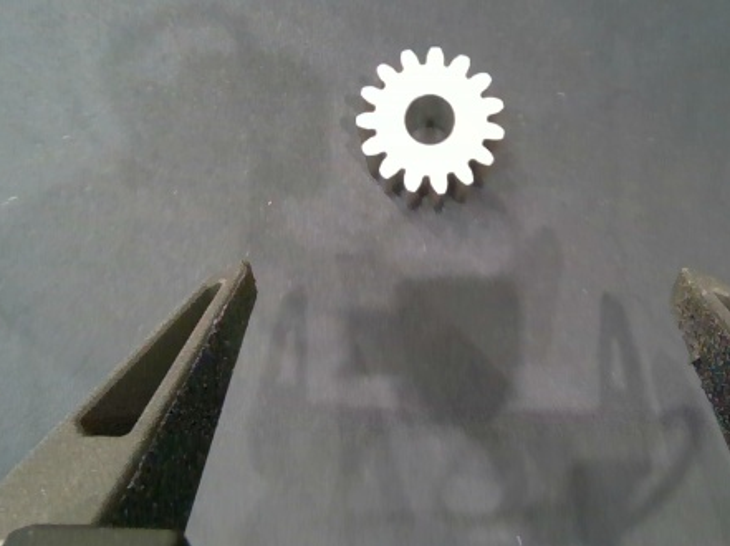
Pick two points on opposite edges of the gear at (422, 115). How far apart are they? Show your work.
True size ≈ 3.9 cm
Edges: (365, 87), (485, 147)
Size in pixels = √((485 − 365)² + (147 − 87)²) = 134 px
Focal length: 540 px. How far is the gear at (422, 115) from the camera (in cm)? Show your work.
Distance = focal length × true size / size in pixels = 540 × 3.9 / 134 = 15.7 cm
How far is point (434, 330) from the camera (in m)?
0.179
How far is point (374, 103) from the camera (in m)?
0.155
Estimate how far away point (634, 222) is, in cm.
18.1
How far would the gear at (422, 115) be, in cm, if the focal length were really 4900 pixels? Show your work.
Distance = focal length × true size / size in pixels = 4900 × 3.9 / 134 = 142.6 cm
